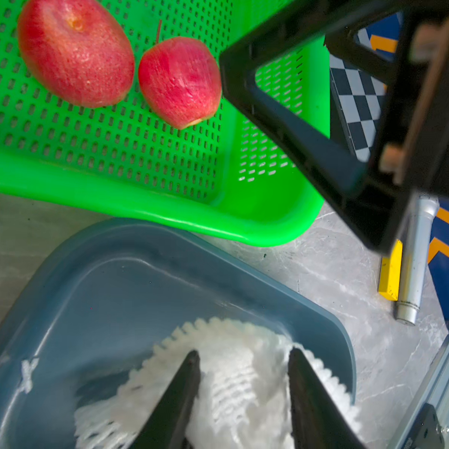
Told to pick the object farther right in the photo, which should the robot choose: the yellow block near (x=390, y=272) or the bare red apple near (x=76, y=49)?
the yellow block
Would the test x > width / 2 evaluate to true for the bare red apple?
no
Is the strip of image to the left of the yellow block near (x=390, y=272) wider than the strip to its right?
yes
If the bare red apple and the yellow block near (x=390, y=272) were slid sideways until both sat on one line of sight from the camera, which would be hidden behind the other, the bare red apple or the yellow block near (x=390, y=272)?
the yellow block
